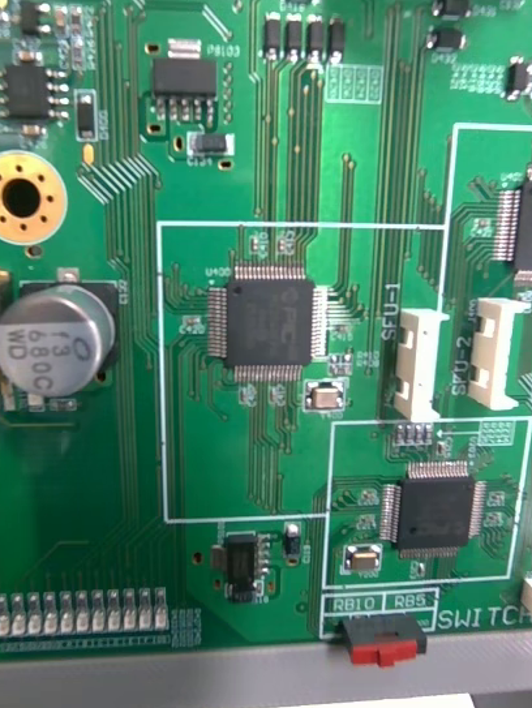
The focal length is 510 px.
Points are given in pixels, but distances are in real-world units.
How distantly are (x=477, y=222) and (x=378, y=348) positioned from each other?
18 mm

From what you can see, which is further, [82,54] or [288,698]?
[288,698]

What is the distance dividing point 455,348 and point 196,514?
0.038m

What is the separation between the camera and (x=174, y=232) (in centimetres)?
5.5

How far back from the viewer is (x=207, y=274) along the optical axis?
0.186 feet

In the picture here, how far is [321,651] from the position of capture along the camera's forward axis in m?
0.071

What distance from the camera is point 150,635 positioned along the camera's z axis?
6.7cm

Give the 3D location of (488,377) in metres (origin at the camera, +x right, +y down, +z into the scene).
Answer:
(0.027, 0.003, 0.063)

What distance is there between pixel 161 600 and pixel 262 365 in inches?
1.32

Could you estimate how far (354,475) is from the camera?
0.213ft

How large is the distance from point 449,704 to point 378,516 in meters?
0.263

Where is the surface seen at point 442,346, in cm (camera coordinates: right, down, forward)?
(2.1, -0.1, 6.3)

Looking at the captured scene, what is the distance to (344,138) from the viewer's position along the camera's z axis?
55 millimetres

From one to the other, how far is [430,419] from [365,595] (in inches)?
1.02

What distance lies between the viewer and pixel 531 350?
0.064 m

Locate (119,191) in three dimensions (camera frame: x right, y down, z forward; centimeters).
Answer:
(-1.6, -1.7, 5.3)

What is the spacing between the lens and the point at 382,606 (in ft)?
0.230

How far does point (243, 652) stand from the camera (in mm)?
69
